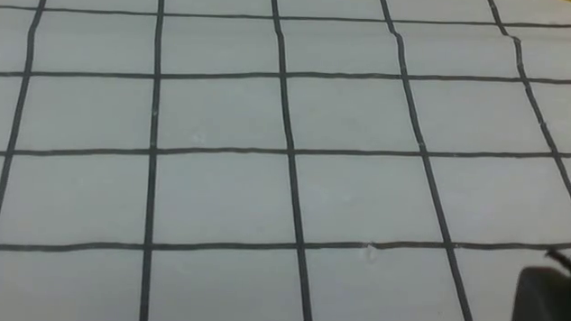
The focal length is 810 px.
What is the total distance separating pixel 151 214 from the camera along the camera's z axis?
0.853ft

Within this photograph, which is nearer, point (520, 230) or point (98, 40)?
point (520, 230)

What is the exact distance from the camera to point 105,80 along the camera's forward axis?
0.987ft

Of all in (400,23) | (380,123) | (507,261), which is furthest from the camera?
(400,23)

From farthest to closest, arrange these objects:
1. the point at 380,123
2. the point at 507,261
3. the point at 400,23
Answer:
the point at 400,23 → the point at 380,123 → the point at 507,261

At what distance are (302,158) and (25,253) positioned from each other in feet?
0.32

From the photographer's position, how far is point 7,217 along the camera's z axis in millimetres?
254

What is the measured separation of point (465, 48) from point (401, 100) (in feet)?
0.15

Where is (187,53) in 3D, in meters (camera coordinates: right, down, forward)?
(-0.038, -0.042, 0.316)

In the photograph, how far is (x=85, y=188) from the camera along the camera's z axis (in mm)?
265

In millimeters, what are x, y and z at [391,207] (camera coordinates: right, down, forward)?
(35, 16, 272)

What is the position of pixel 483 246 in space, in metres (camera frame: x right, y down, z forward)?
(0.063, 0.027, 0.265)

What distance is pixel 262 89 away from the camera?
30.6cm

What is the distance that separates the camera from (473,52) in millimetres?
334

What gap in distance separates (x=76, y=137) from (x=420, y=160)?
0.12m

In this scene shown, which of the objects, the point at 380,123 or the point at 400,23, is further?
the point at 400,23

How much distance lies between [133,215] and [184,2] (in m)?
0.12

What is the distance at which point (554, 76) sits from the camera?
0.33m

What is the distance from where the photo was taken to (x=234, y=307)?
240 millimetres

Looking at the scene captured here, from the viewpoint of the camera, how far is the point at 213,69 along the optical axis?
12.22 inches

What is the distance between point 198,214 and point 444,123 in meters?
0.10

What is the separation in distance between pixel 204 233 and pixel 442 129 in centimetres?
10.0

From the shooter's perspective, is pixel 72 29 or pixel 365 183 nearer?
pixel 365 183
